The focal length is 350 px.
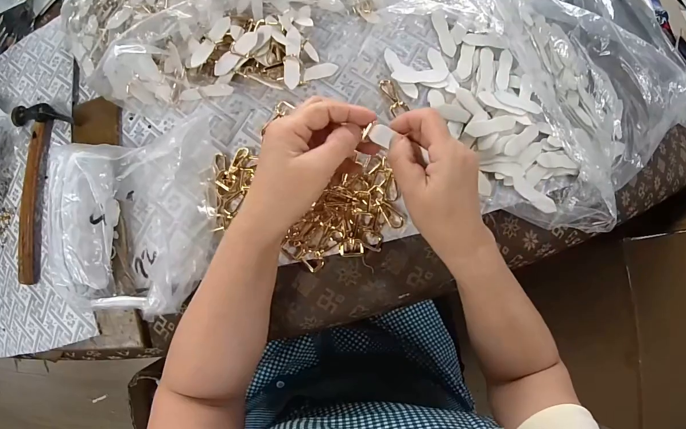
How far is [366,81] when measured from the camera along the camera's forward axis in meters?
0.376

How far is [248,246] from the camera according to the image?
0.898 ft

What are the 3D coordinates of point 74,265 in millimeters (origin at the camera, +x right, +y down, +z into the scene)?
(-277, 64, 285)

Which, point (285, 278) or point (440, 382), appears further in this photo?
point (440, 382)

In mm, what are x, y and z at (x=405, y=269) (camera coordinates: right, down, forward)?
(64, 57, 355)

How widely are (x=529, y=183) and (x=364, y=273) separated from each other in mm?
210

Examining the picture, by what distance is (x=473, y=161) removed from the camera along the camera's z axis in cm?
26.7

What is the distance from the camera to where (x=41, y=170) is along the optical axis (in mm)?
331

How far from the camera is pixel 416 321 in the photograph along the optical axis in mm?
509

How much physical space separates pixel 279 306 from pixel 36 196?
34.9 cm

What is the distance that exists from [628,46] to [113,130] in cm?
63.6

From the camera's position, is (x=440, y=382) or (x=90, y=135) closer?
(x=90, y=135)

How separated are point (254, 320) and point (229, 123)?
0.686ft

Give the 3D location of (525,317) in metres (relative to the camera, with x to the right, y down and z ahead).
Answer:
(0.176, 0.106, 0.302)

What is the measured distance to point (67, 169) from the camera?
29.0 centimetres

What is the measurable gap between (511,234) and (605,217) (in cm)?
11.2

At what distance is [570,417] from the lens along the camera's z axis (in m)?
0.218

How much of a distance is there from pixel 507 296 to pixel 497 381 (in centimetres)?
11.3

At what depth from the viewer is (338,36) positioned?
0.381 meters

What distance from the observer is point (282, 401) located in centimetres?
39.1
